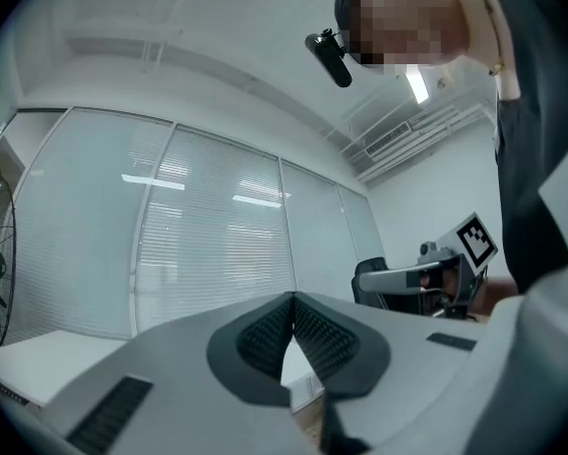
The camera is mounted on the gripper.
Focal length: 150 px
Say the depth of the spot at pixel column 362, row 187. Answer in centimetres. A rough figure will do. Around 262 centimetres.
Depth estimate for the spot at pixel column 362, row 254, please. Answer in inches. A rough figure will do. Around 74 inches.
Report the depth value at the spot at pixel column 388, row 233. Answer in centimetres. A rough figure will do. Around 233 centimetres.
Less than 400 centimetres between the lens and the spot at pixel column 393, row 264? Yes.
